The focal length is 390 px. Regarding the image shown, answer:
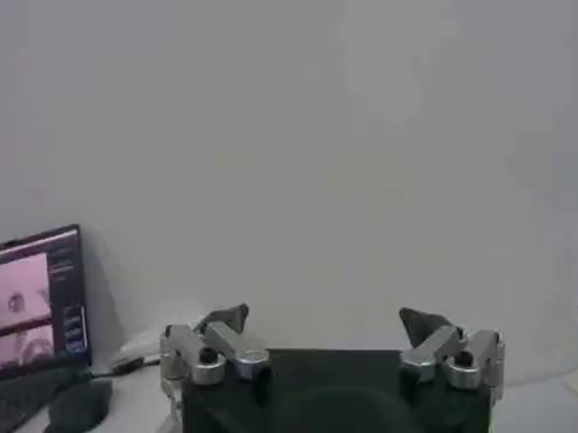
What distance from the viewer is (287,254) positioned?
0.67 m

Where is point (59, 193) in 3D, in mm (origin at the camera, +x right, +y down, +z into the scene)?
(-423, -42, 734)

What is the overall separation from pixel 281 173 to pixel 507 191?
1.173 feet

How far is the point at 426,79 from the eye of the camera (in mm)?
585

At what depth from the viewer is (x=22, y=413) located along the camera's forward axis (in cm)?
53.8

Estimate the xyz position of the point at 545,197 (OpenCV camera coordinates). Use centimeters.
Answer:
(39.2, -3.0, 57.2)

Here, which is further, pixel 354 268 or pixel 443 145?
pixel 354 268

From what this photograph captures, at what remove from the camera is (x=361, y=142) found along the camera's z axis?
2.029ft

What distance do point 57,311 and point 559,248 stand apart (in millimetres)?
847

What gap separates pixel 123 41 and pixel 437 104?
0.54 m

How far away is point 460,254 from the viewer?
611mm

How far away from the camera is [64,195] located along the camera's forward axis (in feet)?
2.40

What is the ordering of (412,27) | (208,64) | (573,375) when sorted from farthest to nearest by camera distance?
(208,64), (412,27), (573,375)

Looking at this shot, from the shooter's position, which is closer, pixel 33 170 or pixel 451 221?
pixel 451 221

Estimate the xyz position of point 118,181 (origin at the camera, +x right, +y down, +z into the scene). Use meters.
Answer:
(-0.305, -0.062, 0.709)

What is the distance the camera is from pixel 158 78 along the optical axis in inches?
26.47

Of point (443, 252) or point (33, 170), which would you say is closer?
point (443, 252)

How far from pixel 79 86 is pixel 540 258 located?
829mm

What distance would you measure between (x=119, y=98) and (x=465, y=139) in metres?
0.58

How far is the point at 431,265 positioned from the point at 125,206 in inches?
21.40

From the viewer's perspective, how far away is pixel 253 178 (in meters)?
0.66

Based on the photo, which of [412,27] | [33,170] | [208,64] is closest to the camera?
[412,27]

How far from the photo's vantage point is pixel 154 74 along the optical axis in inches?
26.48
